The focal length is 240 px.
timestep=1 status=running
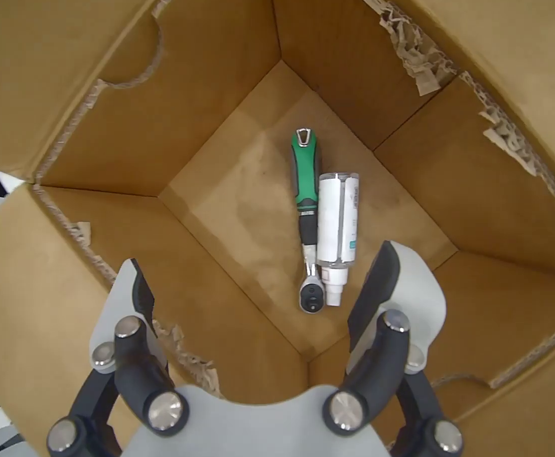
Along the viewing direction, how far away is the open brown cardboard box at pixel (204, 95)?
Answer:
235 mm
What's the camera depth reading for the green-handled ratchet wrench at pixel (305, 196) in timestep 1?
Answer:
265 mm
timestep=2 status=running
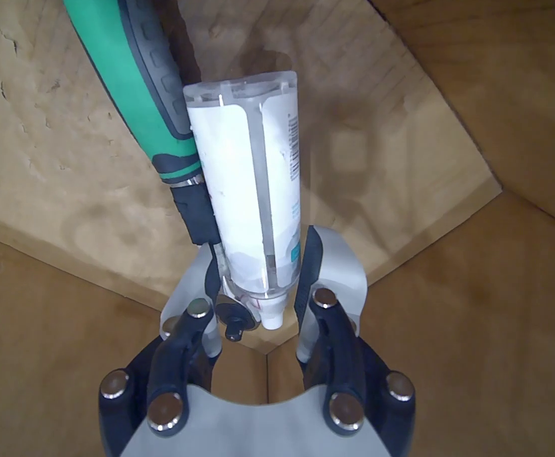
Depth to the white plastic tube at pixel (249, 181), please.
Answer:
83 mm
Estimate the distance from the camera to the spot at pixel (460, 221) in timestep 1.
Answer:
227 mm
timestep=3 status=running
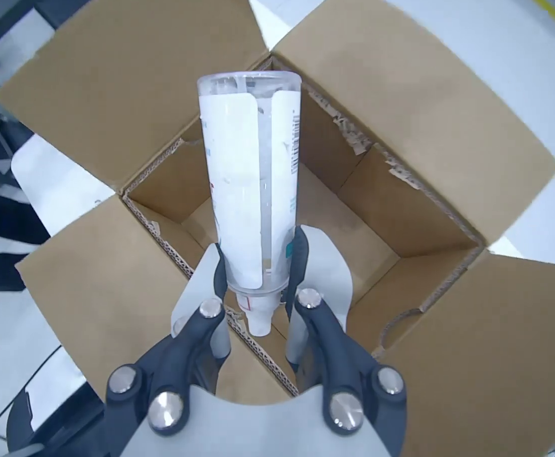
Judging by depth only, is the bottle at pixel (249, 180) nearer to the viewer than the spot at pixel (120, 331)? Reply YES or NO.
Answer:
YES
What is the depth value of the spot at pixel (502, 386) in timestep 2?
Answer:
97 mm
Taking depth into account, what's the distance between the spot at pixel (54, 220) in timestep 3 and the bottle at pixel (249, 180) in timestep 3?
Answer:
508 mm
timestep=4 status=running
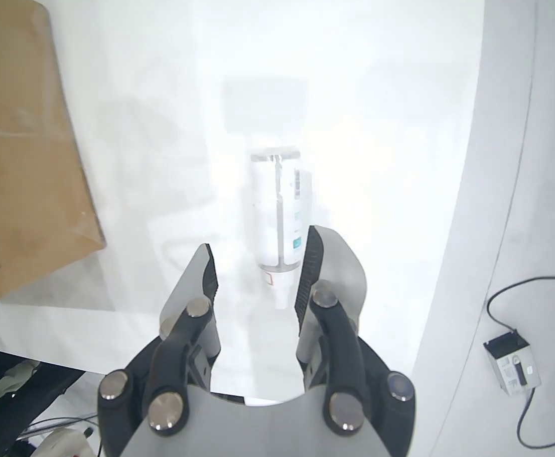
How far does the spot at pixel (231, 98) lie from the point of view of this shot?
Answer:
202 mm
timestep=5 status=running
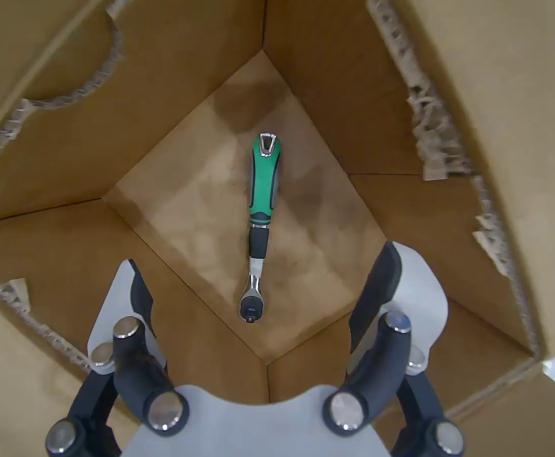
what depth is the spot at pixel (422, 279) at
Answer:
89 mm
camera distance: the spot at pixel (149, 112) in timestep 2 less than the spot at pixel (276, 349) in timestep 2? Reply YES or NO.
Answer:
YES
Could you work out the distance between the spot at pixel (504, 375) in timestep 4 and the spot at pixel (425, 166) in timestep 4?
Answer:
1176 mm
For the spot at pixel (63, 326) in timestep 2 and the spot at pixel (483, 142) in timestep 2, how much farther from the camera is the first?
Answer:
26 mm
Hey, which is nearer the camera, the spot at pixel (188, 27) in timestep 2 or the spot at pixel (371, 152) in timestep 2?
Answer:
The spot at pixel (188, 27) in timestep 2
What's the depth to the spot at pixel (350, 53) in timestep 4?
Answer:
181 mm
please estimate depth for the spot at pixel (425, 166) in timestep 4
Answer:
198 mm
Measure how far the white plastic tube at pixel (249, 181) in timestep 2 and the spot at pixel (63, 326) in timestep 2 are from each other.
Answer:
154 mm
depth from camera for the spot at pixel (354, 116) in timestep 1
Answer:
246 mm
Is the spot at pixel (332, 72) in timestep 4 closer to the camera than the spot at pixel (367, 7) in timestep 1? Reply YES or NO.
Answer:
NO
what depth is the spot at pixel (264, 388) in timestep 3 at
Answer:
215 mm
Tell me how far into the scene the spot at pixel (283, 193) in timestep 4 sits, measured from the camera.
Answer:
182 mm
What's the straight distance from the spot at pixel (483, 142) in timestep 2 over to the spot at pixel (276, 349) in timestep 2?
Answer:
213 mm
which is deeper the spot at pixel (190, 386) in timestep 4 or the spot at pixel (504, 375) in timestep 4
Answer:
The spot at pixel (504, 375) in timestep 4
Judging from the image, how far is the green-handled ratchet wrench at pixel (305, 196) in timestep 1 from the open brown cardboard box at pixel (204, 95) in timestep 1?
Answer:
143 mm
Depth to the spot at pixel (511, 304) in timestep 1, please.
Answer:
163 mm
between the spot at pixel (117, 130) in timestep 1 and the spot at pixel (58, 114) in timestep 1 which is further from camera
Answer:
The spot at pixel (117, 130) in timestep 1
